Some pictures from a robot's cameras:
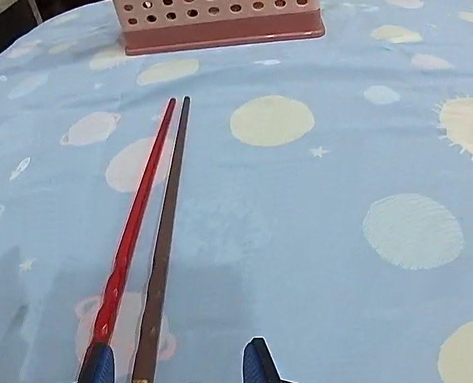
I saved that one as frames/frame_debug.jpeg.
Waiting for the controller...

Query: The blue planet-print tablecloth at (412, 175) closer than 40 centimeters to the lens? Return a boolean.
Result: True
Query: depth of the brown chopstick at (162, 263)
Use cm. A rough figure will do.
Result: Approx. 19 centimeters
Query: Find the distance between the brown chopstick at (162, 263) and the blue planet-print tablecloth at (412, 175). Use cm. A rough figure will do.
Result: Approx. 14 centimeters
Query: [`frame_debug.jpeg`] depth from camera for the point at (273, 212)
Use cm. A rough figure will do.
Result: Approx. 20 centimeters
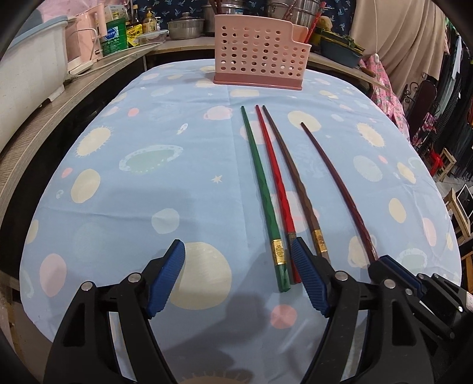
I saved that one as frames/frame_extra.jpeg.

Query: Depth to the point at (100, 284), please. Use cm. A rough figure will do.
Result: Approx. 10 centimeters
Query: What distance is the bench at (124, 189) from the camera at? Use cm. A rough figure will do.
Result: Approx. 16 centimeters
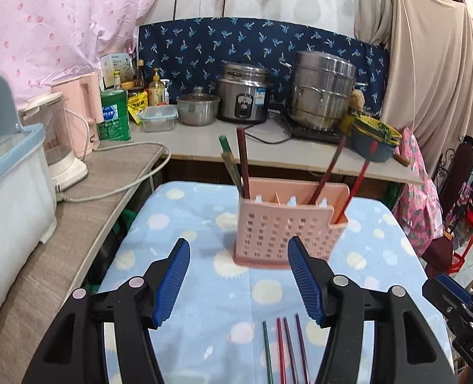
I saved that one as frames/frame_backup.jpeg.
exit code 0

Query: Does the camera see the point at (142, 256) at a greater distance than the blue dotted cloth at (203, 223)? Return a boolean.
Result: False
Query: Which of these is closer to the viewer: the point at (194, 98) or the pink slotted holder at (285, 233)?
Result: The pink slotted holder at (285, 233)
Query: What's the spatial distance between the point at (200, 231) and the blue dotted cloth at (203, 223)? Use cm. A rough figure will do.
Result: Approx. 2 centimeters
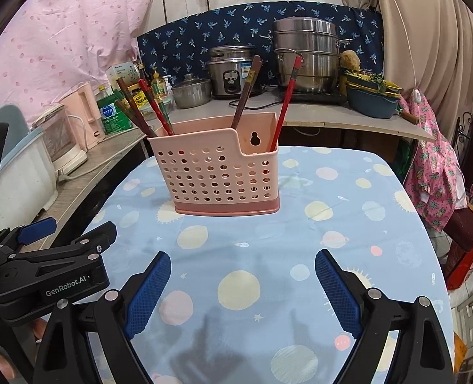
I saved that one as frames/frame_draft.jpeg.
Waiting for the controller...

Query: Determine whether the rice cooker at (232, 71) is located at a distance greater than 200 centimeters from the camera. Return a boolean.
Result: False
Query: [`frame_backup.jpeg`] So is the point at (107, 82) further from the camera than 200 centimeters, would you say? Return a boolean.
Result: False
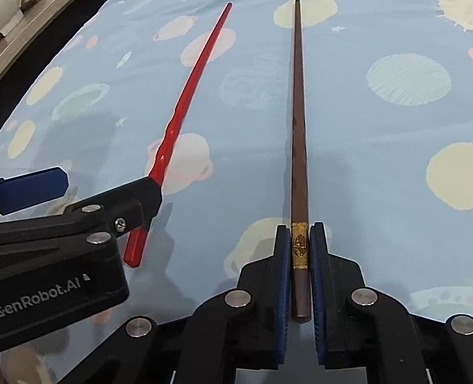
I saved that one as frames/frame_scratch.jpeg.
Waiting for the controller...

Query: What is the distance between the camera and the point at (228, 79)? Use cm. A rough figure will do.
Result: Approx. 20 centimeters
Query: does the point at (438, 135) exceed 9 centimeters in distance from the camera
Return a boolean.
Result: True
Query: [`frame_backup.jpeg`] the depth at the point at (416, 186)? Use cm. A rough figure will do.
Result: Approx. 75 centimeters
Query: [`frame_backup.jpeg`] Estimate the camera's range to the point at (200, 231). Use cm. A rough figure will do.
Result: Approx. 42 centimeters
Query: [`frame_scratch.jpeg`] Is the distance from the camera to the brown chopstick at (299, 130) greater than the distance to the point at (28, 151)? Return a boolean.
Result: False
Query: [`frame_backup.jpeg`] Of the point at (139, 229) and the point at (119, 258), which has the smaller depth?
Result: The point at (119, 258)
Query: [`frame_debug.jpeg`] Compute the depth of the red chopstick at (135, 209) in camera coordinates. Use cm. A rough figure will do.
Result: Approx. 21 centimeters
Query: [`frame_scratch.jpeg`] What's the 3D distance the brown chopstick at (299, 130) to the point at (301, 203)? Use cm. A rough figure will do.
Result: Approx. 4 centimeters
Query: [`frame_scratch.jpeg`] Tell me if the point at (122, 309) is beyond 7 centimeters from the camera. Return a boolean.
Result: True
